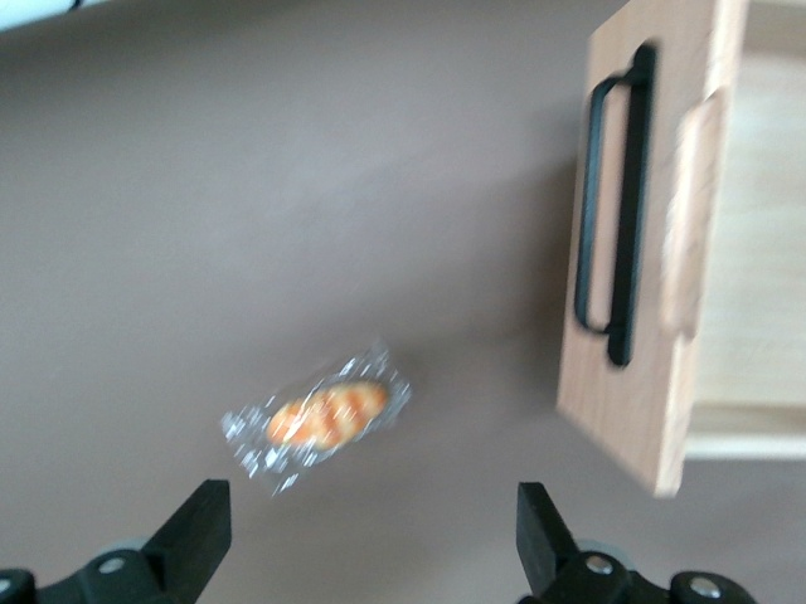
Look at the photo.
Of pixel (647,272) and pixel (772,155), pixel (647,272) is higher.
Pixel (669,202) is 0.264 m above the work surface.
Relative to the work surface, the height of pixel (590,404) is 0.180 m.
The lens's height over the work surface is 0.532 m.
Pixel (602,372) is 0.197 m above the work surface.
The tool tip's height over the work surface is 0.376 m.
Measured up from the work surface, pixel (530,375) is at 0.000 m.
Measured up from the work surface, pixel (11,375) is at 0.000 m.
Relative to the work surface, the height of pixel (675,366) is 0.278 m.
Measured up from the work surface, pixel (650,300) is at 0.249 m.
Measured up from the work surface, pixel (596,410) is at 0.190 m.
